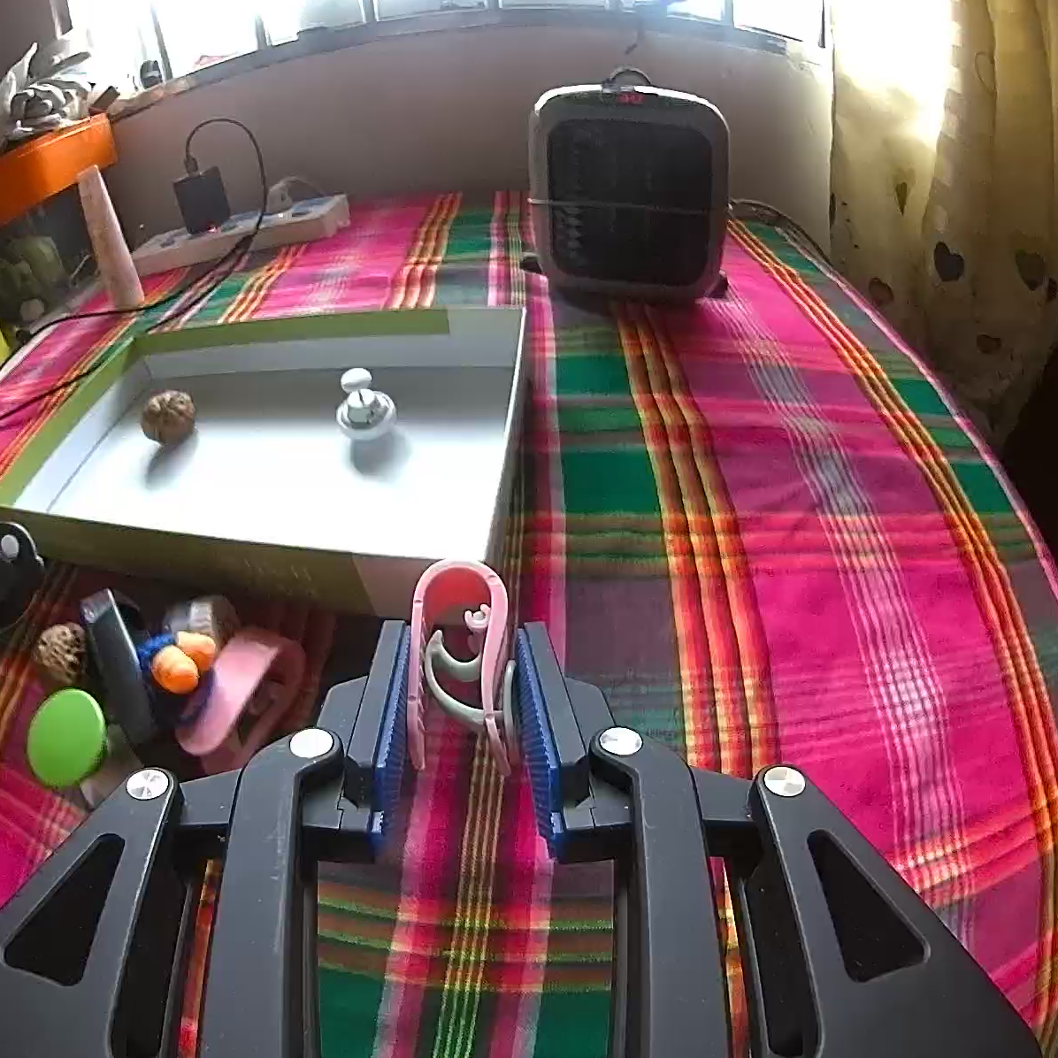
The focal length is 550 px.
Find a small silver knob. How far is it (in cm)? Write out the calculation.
Pixel: (365, 415)
Endpoints: (366, 369), (366, 437)
Span in the image = 437 − 369 = 68 px
Physical span ≈ 2.9 cm
Distance = focal length × physical span / span in the image = 550 × 2.9 / 68 = 23.5 cm
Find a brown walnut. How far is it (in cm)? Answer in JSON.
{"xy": [168, 415], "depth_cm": 24.2}
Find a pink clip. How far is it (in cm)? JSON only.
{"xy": [463, 643], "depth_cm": 12.5}
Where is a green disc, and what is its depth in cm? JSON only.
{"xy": [66, 736], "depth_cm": 11.9}
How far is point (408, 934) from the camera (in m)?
0.106
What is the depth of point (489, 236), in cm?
41.4
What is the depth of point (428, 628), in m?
0.123
